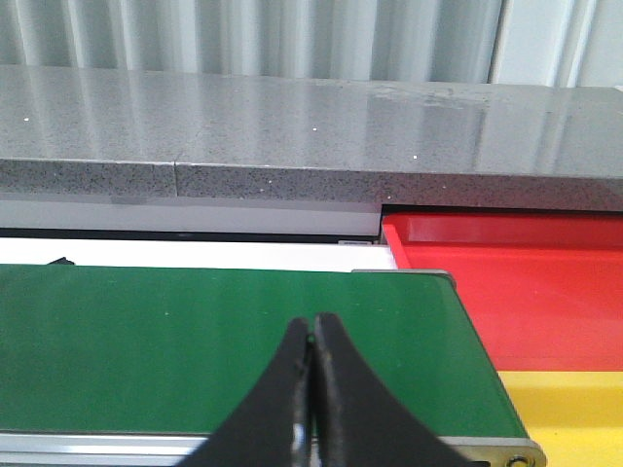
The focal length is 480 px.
| axial distance tip to the yellow tray at pixel [574, 409] | 6.1 in |
| gripper line to the yellow tray at pixel [574, 409], vertical (wrist cam) | 6.0 in down |
| end effector to the red tray at pixel [506, 282] axial | 13.0 in |
| lateral gap to the red tray at pixel [506, 282] | 7.5 in right |
| side offset the yellow tray at pixel [574, 409] | 6.7 in right |
